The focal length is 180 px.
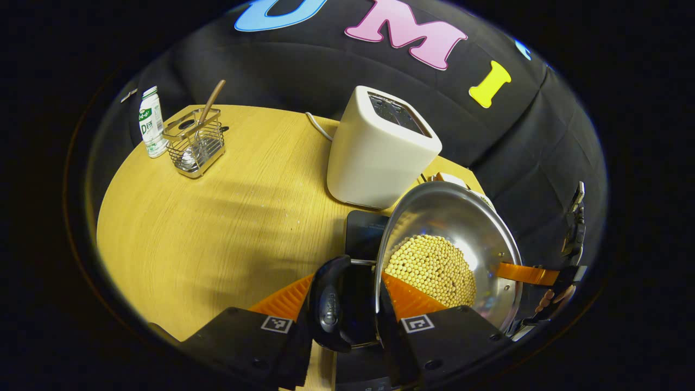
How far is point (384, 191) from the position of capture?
0.261 meters

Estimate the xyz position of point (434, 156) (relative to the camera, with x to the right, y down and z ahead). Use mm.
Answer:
(114, -64, 201)

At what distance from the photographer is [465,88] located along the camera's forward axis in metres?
0.418

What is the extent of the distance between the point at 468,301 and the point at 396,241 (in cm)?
17.2

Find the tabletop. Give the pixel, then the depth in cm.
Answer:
[206,228], 18.7 cm

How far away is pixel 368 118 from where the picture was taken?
0.565 ft

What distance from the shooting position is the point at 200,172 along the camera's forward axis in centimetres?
21.9

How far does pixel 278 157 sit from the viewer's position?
314 mm

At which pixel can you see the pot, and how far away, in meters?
(450, 239), 0.237 meters

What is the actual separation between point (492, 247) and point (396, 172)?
223 millimetres

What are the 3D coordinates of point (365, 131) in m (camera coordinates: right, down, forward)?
(0.021, -0.085, 0.180)

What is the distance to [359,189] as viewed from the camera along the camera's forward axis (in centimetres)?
25.9

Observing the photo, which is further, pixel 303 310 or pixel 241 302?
pixel 241 302

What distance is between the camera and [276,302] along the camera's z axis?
0.275 ft

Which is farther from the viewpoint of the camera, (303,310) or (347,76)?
(347,76)

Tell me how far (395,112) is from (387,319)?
0.309 meters

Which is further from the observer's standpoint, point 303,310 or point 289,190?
point 289,190

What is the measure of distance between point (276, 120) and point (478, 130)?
0.832m

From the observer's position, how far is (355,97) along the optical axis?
0.720 feet
